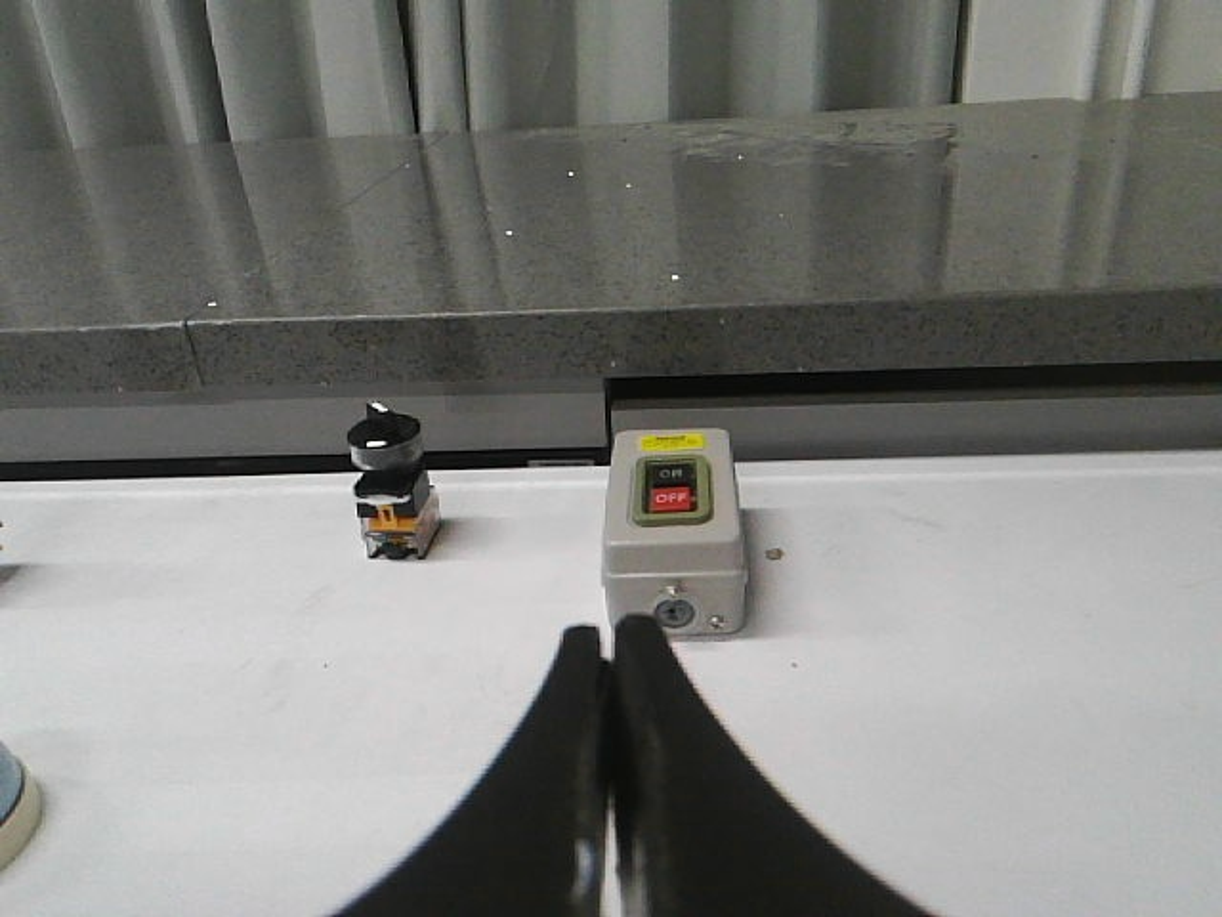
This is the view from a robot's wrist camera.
### Can I get the width of the grey switch box? Reply in plain English.
The real width of the grey switch box is roughly 56 mm.

